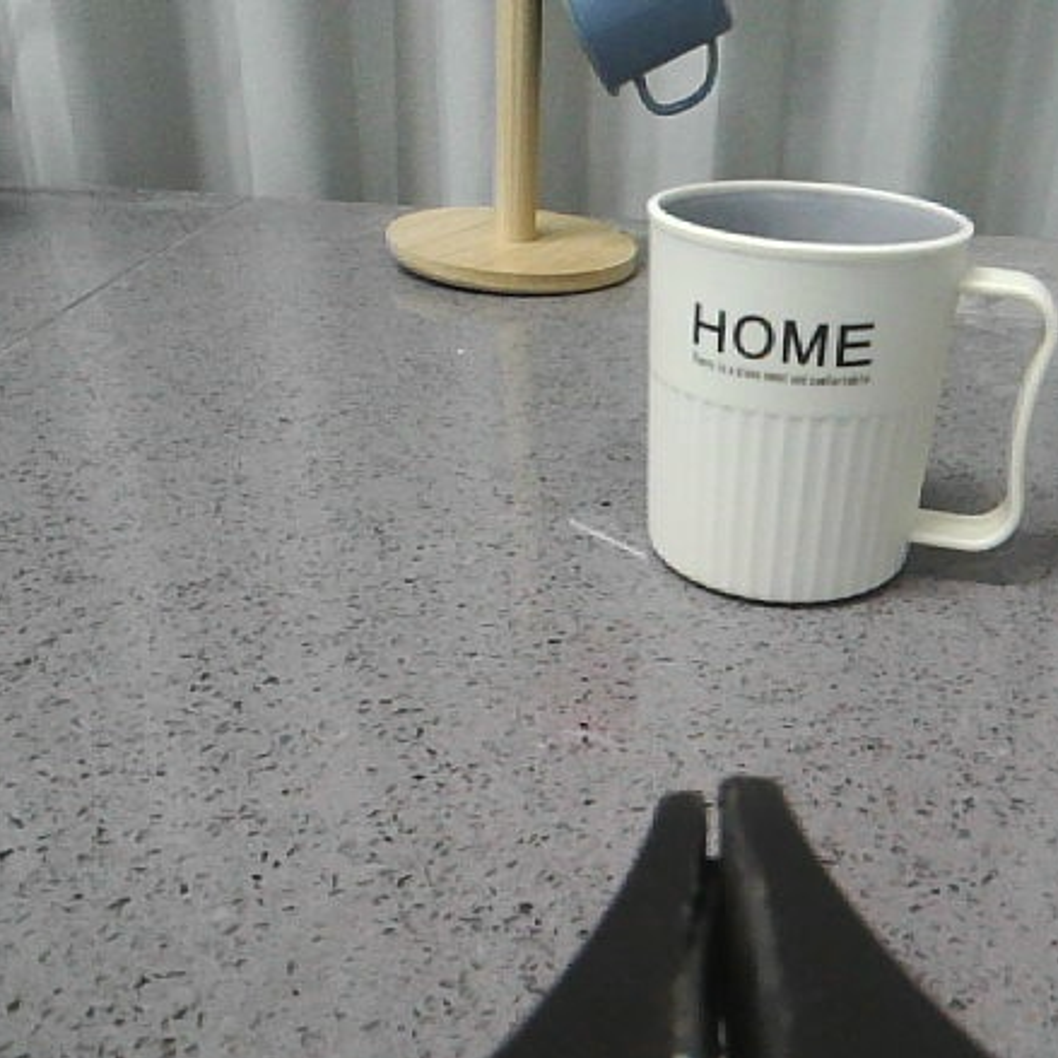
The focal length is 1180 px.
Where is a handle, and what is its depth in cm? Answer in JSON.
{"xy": [960, 531], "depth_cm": 33.5}
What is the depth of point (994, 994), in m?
0.205
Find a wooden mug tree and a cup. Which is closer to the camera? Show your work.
Wooden mug tree: pixel (509, 247), depth ≈ 59.9 cm
Cup: pixel (798, 300), depth ≈ 27.9 cm
Comparison: 27.9 < 59.9
Closer: cup
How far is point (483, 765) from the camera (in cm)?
25.1
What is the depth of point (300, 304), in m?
0.529
